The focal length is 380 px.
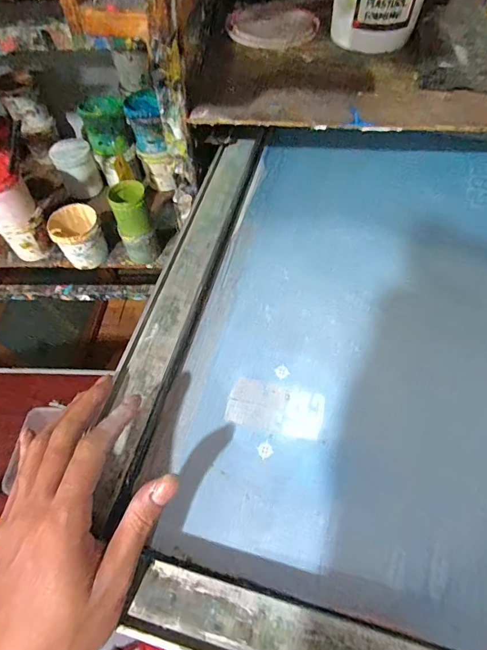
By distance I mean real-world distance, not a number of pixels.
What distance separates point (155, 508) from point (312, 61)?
0.525 m

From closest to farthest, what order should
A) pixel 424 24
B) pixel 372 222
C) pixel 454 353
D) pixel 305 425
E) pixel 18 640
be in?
1. pixel 18 640
2. pixel 305 425
3. pixel 454 353
4. pixel 372 222
5. pixel 424 24

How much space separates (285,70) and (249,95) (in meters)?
0.077

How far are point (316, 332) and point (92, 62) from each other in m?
1.326

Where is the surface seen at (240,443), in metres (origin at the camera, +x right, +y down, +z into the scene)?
(-0.003, 0.095, 0.306)

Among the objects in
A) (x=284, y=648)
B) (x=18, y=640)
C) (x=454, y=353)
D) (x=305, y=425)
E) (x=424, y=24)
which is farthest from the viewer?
(x=424, y=24)

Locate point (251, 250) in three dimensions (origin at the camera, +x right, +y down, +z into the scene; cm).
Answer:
(0.8, -8.1, 40.9)

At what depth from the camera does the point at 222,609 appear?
0.234 m

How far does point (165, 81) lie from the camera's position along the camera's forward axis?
0.365 m

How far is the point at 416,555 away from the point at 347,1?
0.589m

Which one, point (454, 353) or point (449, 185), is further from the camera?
point (449, 185)

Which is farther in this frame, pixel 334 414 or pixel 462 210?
pixel 462 210

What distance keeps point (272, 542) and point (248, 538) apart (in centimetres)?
1.7

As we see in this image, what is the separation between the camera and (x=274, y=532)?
0.903 feet

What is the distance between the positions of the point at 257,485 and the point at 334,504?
0.059m

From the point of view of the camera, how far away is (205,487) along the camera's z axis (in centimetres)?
29.1

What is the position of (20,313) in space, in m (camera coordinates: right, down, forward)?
(-0.728, -0.036, 1.224)

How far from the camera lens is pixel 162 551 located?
272mm

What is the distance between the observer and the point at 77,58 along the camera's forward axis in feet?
3.812

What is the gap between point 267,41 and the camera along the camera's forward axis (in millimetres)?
501

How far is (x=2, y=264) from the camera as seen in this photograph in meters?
1.051

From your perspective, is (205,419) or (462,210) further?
(462,210)

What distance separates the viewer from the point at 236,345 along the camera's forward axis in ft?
1.150
